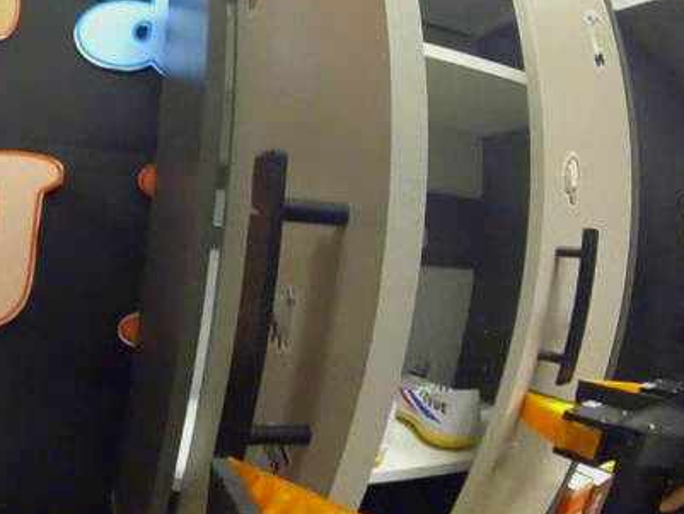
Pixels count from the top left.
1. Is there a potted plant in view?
No, there is no potted plant in view.
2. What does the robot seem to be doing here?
Opening or closing a cabinet
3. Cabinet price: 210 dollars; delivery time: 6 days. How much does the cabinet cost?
210 dollars
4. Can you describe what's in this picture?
A wide-angle view shows a cabinet with its doors ajar, dark bar handles, and a white and yellow shoe on a shelf inside, with orange-tipped gripper parts at the edge.
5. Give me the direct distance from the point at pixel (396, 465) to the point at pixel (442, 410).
around 10.0 cm
